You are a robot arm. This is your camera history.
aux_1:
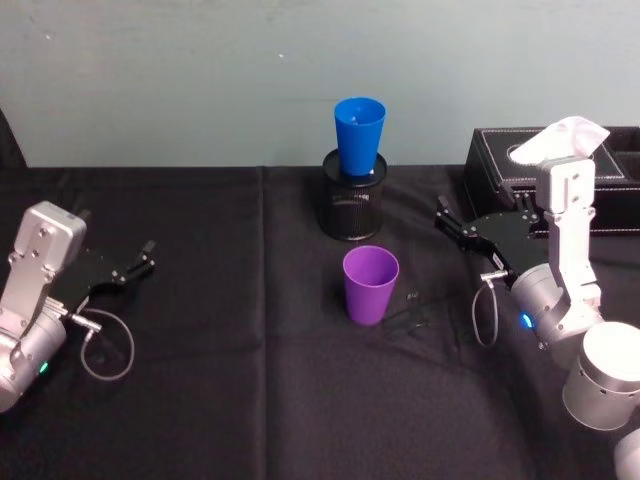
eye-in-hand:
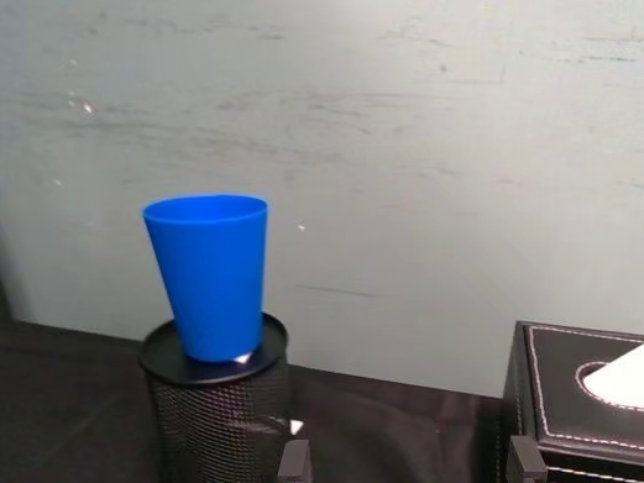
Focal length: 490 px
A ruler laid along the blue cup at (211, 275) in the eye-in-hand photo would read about 9.5 centimeters.
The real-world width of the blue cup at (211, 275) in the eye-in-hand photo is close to 5.2 centimeters.
